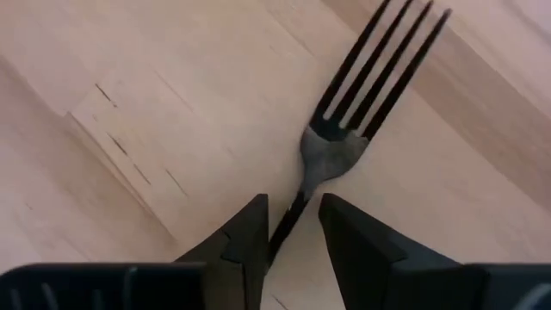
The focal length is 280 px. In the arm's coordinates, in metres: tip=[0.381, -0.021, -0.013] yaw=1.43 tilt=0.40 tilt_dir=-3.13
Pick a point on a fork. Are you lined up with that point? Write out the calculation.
Fork: at (333, 145)
Spot straight below the gripper: (301, 203)
Offset right in the image ≈ 0.011 m
Offset up in the image ≈ 0.023 m
Image right, in the arm's axes = (cos(yaw), sin(yaw)) = (cos(1.43), sin(1.43)) = (0.140, 0.990)
Image up, in the arm's axes = (-sin(yaw), cos(yaw)) = (-0.990, 0.140)
Move = offset right × image right + offset up × image up = 0.011 × (0.140, 0.990) + 0.023 × (-0.990, 0.140) = (-0.021, 0.014) m
Goal = tip + move = (0.381, -0.021) + (-0.021, 0.014) = (0.360, -0.007) m
Distance to move = √((-0.021)² + 0.014²) = 0.025 m
Lined up (within 0.02 m)? 0.025 ≥ 0.02, so no
